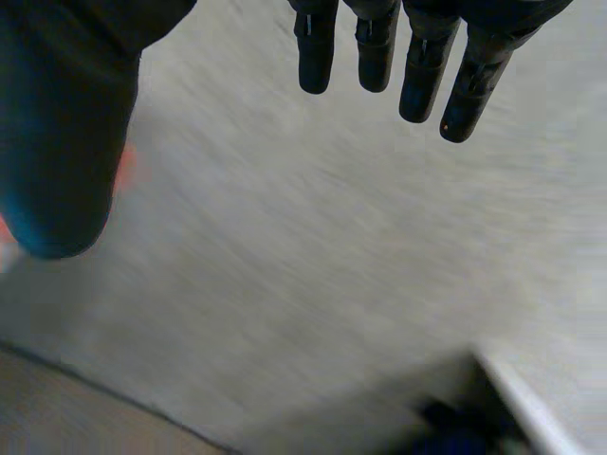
[request] Could you estimate how far the grey wall @ [333, 238] is from the camera?
[reply] 0.783 metres or so.
[request] Is the spot at [440, 167] located more distant from the camera compared to the spot at [226, 343]? (Y/N)
[reply] N
[request] How far back from the lens is the spot at [146, 225]?
[reply] Maybe 0.724 metres.
[request] Find the distance between the spot at [142, 324] and the camera.
[reply] 0.854 metres from the camera.
[request] nearer the camera? the spot at [576, 184] or the spot at [469, 300]
[reply] It looks like the spot at [576, 184] is nearer.
[request] what depth is the spot at [493, 361] at
[reply] 1.020 metres or so.
